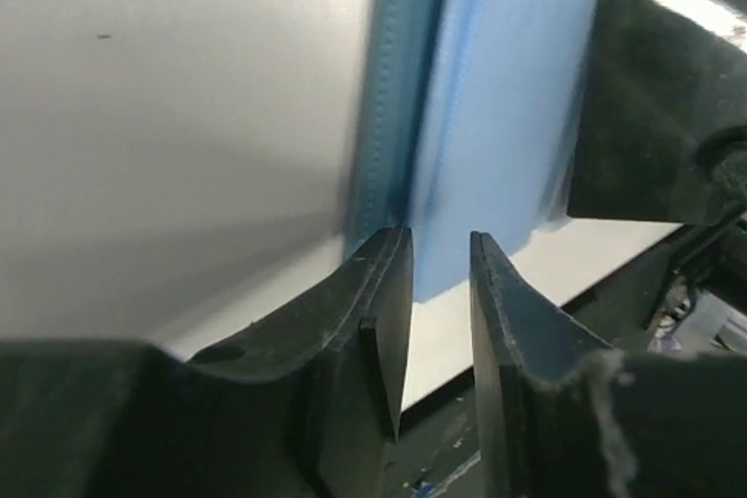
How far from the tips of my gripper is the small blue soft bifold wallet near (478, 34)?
5.0 cm
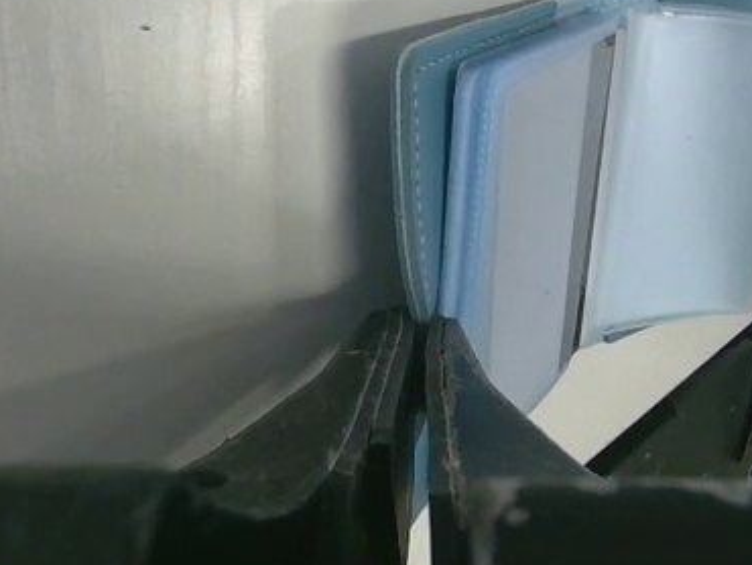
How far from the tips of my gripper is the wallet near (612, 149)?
7.2 cm
